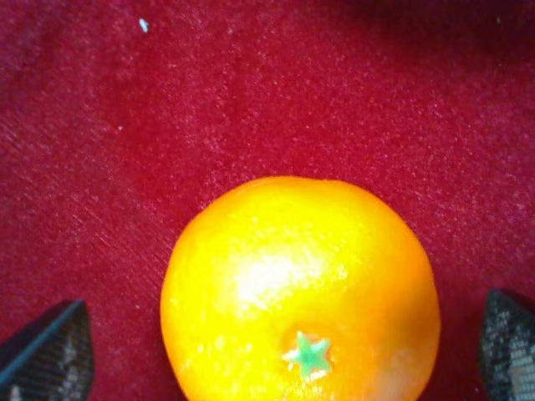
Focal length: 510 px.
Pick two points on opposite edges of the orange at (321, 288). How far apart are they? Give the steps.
Physical size ≈ 6.9 cm
Edge pixels: (163, 288), (435, 288)
Apparent size = 435 − 163 = 272 px
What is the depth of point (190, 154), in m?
0.16
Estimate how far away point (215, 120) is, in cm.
15.9
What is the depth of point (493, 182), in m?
0.17
